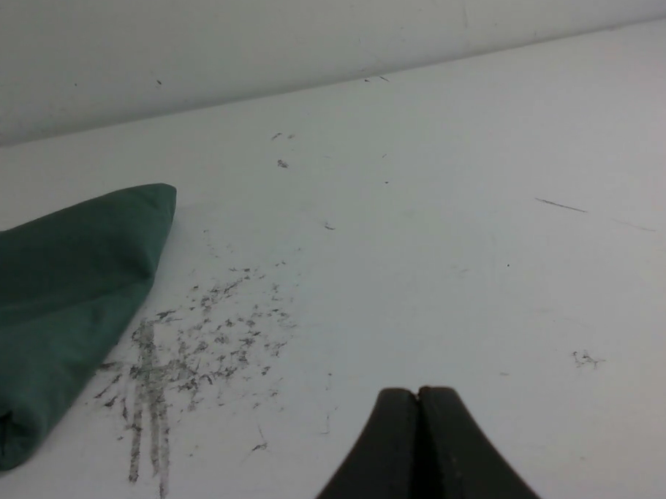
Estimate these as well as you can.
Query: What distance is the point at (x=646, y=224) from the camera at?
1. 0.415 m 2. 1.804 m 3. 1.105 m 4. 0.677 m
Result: 1
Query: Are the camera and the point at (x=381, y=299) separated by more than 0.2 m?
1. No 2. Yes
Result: 2
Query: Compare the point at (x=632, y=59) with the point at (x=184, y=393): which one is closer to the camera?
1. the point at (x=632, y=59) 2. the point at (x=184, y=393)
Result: 2
